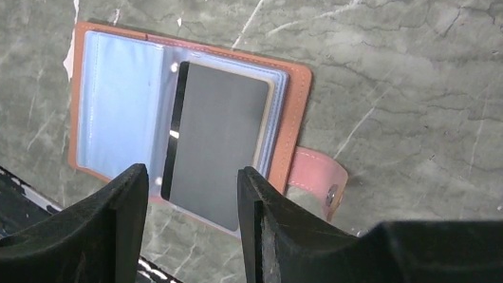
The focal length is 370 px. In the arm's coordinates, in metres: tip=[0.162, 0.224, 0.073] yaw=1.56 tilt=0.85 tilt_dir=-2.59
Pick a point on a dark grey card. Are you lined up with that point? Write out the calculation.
Dark grey card: at (223, 103)
Where the gripper would land if lowered vertically: (254, 143)
Offset right in the picture ≈ -0.018 m
Offset up in the picture ≈ 0.020 m
Picture right, in the arm's axes = (cos(yaw), sin(yaw)) = (cos(1.56), sin(1.56)) = (0.011, 1.000)
Picture up, in the arm's axes = (-sin(yaw), cos(yaw)) = (-1.000, 0.011)
Move = offset right × picture right + offset up × picture up = -0.018 × (0.011, 1.000) + 0.020 × (-1.000, 0.011) = (-0.020, -0.018) m
Target = tip + move = (0.162, 0.224) + (-0.020, -0.018) = (0.142, 0.206) m
Distance to move = √((-0.020)² + (-0.018)²) = 0.027 m
Lined up (within 0.02 m)? 0.027 ≥ 0.02, so no
